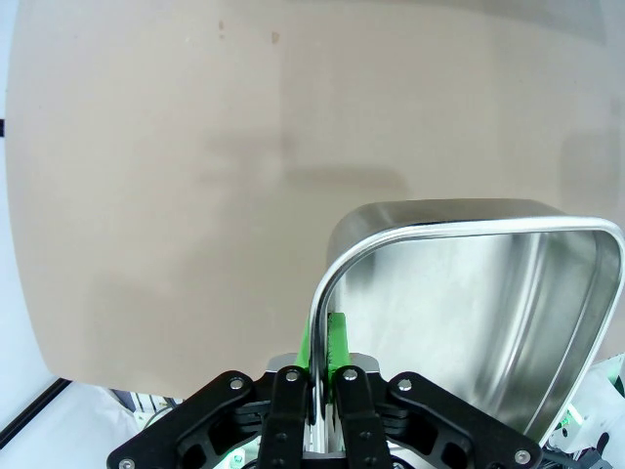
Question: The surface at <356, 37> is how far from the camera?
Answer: 0.307 m

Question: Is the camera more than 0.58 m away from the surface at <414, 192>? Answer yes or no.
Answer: no

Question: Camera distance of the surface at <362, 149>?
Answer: 0.332 m

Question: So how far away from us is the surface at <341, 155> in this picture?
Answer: 0.333 m

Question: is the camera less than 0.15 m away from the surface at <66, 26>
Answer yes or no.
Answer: no

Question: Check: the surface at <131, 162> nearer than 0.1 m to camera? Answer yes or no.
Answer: no

